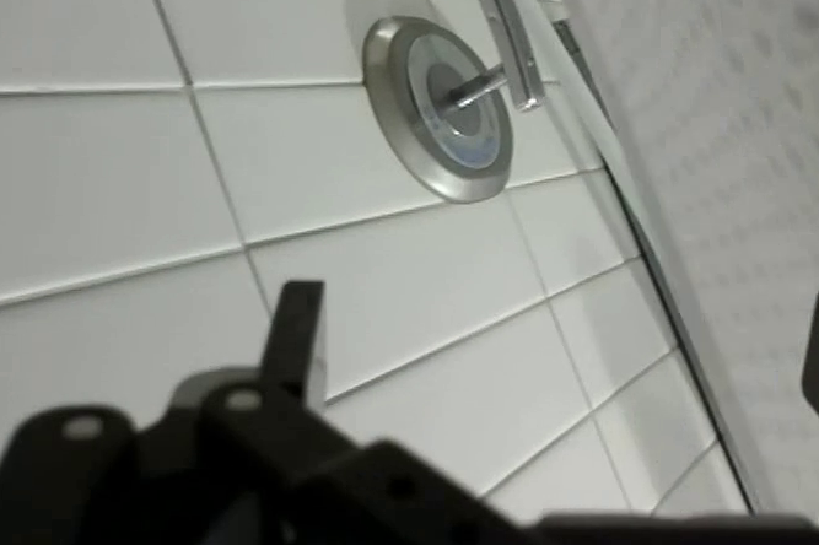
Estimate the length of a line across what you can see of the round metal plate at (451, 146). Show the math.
Actual span ≈ 11.6 cm
Opposite edges: (385, 19), (491, 196)
Span in pixels = sqrt((491 - 385)^2 + (196 - 19)^2) = 206 px
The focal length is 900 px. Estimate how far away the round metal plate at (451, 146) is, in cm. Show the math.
Depth = focal length * actual span / span in pixels = 900 * 11.6 / 206 = 50.7 cm
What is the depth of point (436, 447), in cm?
40.8
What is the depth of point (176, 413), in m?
0.122
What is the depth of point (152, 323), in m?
0.320
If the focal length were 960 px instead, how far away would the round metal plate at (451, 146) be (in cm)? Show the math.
Depth = focal length * actual span / span in pixels = 960 * 11.6 / 206 = 54.1 cm
